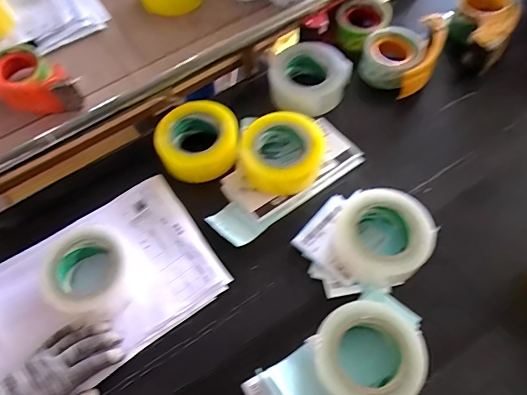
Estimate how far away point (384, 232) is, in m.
0.513
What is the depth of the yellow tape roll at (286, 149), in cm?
61.9
